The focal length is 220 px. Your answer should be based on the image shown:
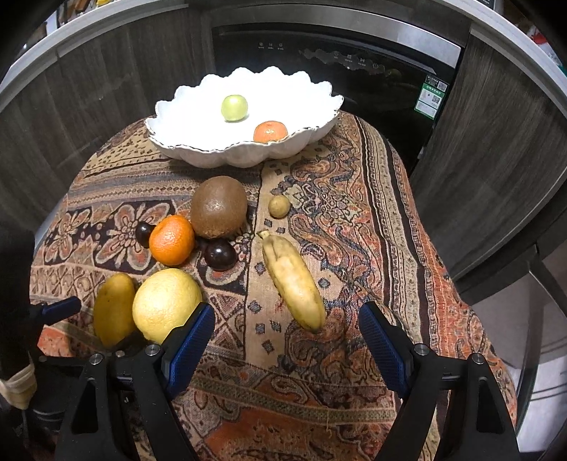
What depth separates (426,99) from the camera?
0.980 ft

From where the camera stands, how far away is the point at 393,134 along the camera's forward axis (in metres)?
0.405

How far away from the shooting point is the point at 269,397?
5.18 inches

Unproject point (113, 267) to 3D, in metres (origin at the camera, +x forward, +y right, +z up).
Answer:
(0.190, -0.192, -0.038)

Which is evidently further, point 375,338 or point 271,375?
point 271,375

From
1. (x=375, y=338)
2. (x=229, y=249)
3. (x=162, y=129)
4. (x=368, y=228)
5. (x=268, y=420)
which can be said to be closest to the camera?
(x=375, y=338)

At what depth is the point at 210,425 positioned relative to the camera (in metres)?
0.114

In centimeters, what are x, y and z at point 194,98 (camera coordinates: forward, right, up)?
(32.4, -16.1, 24.2)

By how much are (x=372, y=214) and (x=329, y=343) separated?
14.5cm

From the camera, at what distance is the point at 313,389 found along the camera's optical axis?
0.136 meters

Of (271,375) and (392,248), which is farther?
(392,248)

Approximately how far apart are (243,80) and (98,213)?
34.3cm

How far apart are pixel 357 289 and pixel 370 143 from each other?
24.7 centimetres

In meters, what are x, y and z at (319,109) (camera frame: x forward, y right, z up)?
(0.301, 0.054, 0.187)

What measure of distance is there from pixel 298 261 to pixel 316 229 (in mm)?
57

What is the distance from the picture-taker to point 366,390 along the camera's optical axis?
134 mm

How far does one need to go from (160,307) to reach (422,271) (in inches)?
9.30

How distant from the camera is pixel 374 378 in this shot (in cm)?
13.9

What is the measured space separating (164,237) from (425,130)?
48.1 centimetres

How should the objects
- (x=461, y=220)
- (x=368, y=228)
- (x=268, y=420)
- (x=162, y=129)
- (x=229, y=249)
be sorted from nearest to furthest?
(x=268, y=420) → (x=229, y=249) → (x=368, y=228) → (x=162, y=129) → (x=461, y=220)

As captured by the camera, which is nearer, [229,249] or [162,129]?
[229,249]

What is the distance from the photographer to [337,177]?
10.52 inches

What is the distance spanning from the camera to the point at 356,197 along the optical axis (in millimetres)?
250
